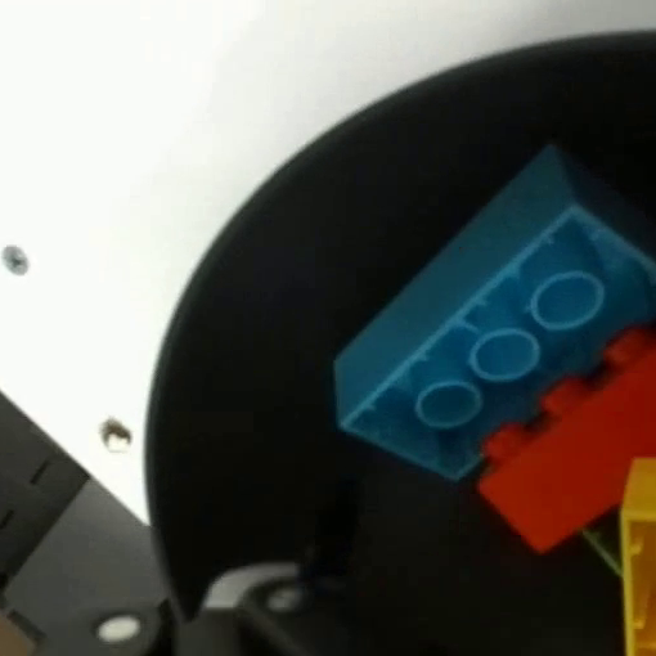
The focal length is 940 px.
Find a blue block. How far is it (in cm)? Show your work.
Position in the image: (547, 278)
Edges: (384, 448), (628, 204)
Size in pixels = √((628 − 384)² + (448 − 204)²) = 345 px
Real size ≈ 5.9 cm
Depth = focal length × real size ÷ size in pixels = 940 × 5.9 ÷ 345 = 16.1 cm
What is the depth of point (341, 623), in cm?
11.2
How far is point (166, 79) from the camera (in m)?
0.21
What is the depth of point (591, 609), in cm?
22.3
